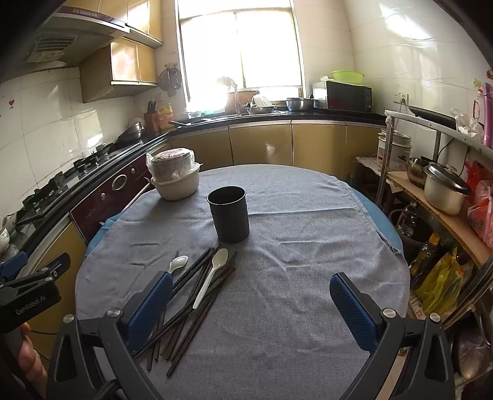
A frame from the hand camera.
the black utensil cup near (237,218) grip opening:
7.2 centimetres
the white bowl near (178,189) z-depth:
57.7 centimetres
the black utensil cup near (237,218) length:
12.5 centimetres
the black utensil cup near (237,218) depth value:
38.0 centimetres
